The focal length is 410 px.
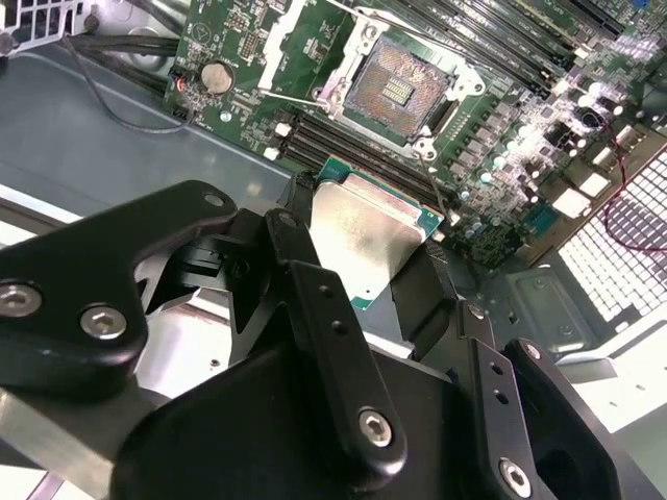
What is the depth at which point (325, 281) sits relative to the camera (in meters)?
0.092

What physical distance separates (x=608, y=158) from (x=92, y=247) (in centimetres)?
33.1

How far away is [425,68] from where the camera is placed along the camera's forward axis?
272mm

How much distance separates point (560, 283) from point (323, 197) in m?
0.229

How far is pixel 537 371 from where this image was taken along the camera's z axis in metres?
0.106

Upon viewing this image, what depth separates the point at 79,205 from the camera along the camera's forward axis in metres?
0.183

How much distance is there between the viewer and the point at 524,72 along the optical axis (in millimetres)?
272

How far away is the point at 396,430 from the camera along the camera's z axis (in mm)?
66

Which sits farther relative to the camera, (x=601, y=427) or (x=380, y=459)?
(x=601, y=427)

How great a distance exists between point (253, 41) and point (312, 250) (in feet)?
0.711

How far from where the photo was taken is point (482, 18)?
25.4 cm

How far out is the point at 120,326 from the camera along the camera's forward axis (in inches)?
2.50

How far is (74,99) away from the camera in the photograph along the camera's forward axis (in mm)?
253

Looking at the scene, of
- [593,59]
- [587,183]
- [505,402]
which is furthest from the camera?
[587,183]

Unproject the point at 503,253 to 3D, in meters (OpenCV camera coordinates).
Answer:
(0.149, 0.006, 0.356)

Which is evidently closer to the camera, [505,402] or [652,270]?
[505,402]

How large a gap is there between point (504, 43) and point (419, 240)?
18.4cm

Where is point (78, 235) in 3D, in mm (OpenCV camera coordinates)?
(-47, -2, 76)

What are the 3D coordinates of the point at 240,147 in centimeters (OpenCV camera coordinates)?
(-6.9, -7.5, 31.3)

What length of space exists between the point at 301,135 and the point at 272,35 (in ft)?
0.279

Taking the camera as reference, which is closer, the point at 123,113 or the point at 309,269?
the point at 309,269

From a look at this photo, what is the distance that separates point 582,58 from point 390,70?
0.391 feet

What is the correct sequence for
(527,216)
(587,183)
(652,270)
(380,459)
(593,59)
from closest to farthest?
(380,459)
(652,270)
(593,59)
(587,183)
(527,216)
